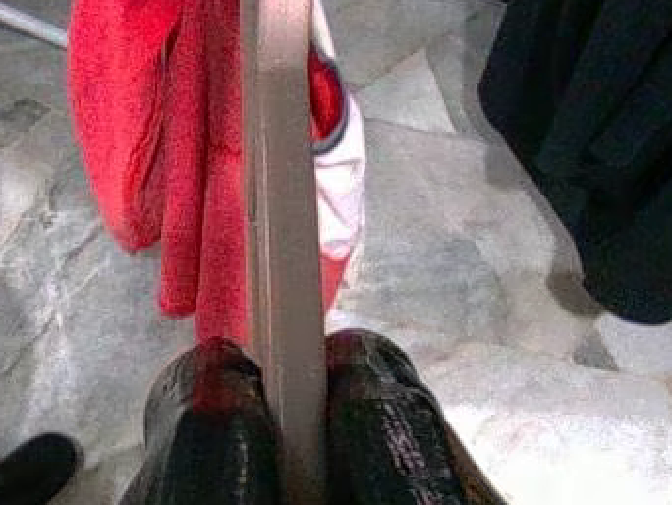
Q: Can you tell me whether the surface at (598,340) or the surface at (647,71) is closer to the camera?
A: The surface at (647,71).
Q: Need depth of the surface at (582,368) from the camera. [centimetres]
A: Approx. 90.3 centimeters.
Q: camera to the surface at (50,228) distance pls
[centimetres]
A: Approx. 91.8 centimeters.
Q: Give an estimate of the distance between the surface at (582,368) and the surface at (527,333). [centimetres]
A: Approx. 6.9 centimeters.
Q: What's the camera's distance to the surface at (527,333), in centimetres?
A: Approx. 91.7 centimeters.
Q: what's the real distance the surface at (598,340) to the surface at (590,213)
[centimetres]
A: Approx. 15.8 centimeters.
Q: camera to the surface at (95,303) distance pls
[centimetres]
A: Approx. 87.2 centimeters.
